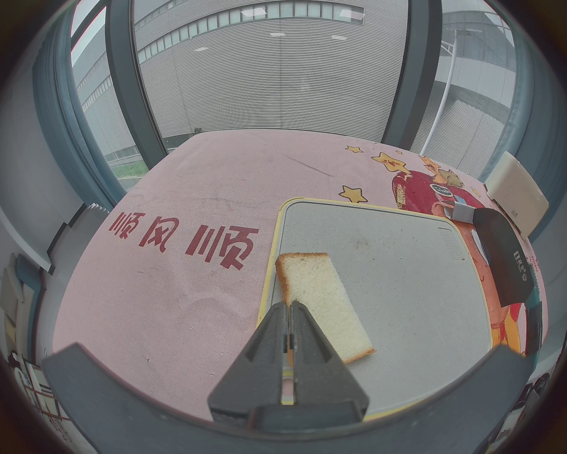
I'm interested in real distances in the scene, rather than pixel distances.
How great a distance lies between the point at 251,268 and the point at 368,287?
0.100 m

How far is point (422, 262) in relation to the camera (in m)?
0.123

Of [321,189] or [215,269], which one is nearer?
[215,269]

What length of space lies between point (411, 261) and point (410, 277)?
0.061 feet

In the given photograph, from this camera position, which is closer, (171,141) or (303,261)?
(303,261)

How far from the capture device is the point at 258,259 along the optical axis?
5.18 inches

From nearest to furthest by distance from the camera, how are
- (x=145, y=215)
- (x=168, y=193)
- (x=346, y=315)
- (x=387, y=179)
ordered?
1. (x=346, y=315)
2. (x=145, y=215)
3. (x=168, y=193)
4. (x=387, y=179)

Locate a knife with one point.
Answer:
(501, 254)

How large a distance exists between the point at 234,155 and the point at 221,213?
0.154 metres

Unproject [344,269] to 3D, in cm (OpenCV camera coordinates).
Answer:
(5.1, 3.6, 12.3)

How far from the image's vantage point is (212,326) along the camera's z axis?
0.319 ft

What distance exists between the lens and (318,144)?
29.7cm

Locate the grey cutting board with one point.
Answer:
[390,284]

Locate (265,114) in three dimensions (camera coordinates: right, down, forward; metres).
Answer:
(-0.094, -0.570, 0.678)

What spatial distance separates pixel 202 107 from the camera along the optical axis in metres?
0.662

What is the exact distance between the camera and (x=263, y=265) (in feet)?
0.417

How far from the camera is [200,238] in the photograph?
14.7 centimetres

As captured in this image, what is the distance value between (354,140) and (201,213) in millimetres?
367

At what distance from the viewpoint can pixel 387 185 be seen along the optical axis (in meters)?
0.210
